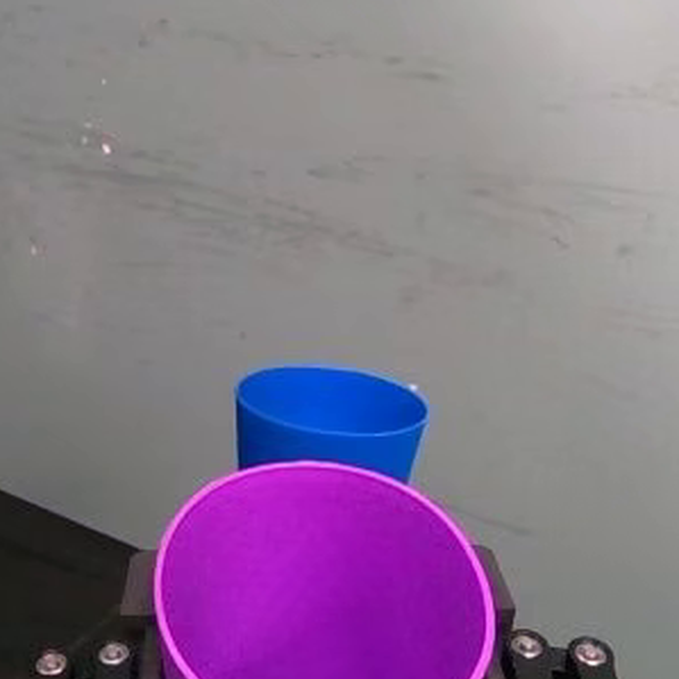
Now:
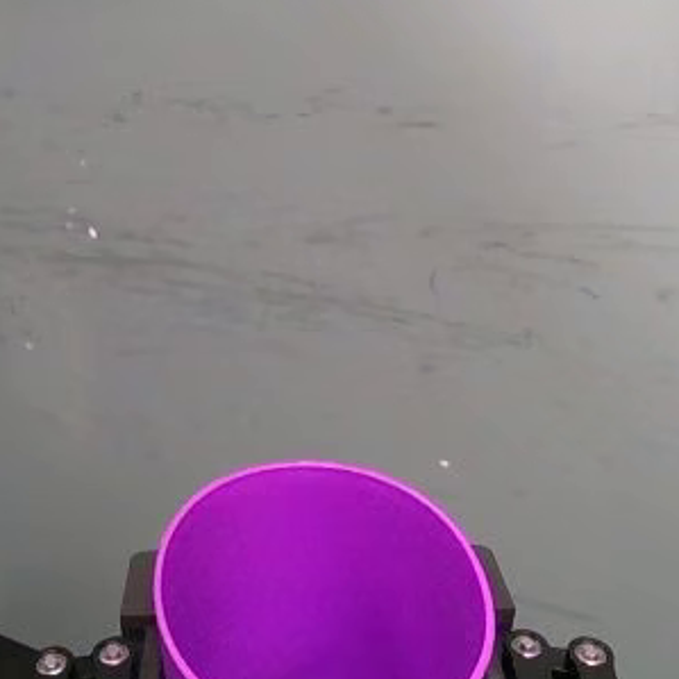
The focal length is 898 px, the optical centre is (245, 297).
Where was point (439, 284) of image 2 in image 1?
[426, 224]
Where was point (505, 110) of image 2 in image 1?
[503, 70]
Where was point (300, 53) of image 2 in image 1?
out of view
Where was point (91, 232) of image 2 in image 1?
[105, 148]
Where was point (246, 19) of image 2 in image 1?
out of view
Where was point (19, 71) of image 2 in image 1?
out of view
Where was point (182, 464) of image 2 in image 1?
[170, 371]
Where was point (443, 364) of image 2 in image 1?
[422, 297]
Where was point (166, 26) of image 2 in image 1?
out of view
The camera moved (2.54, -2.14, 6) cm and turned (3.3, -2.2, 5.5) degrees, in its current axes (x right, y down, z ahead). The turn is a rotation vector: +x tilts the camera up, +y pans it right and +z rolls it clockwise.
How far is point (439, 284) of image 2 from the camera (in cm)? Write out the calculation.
In image 1: (426, 224)
Lens distortion: small
Without the rotation = (426, 224) rotated by (-3.3, 2.2, -5.5) degrees = (456, 257)
Parallax in y = 257 - 284 = -27 px
Pixels from centre = 257 - 297 = -40 px
Depth = (focal length * move down - pixels from centre * move ahead) / parallax = (898 * (-2.14) - (-40) * 6) / (-27) = (-1921.72 - (-240)) / (-27) = -1681.72 / (-27) = 62.3 cm
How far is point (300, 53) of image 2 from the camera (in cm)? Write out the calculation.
In image 1: out of view, so can't triangulate
Depth by eye: about 63.7 cm
